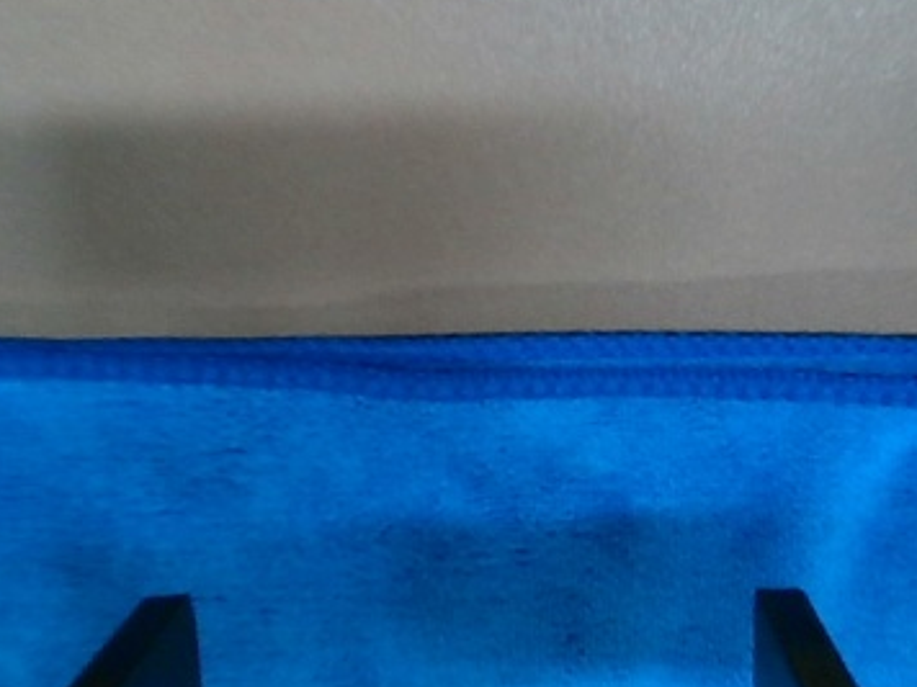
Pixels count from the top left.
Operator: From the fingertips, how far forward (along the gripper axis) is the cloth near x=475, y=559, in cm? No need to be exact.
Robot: about 2cm
